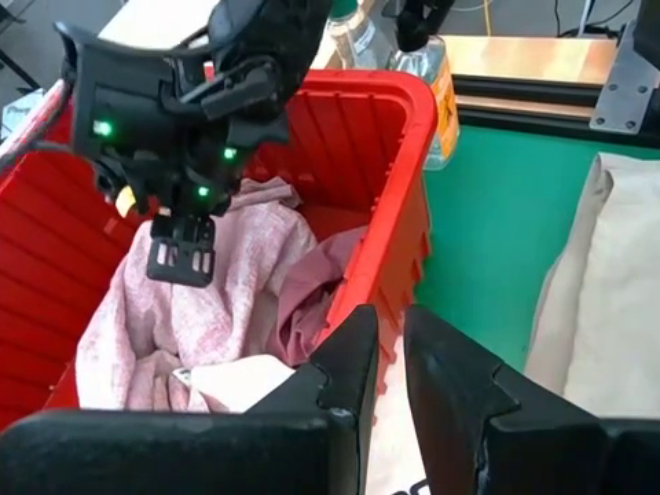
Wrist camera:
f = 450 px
Of the surface at (x=26, y=374) and the surface at (x=105, y=146), the more remote from the camera is the surface at (x=26, y=374).
The distance between the camera and the surface at (x=626, y=345) comes out to 32.9 centimetres.
The distance from the surface at (x=139, y=158) to the surface at (x=381, y=466) is 33.8 centimetres.
In camera coordinates, the surface at (x=338, y=299) has a depth of 28.6 centimetres.
Looking through the camera, the surface at (x=381, y=466) is about 41.1 centimetres away.
As for the surface at (x=615, y=195) and the surface at (x=139, y=158), the farther away is the surface at (x=615, y=195).
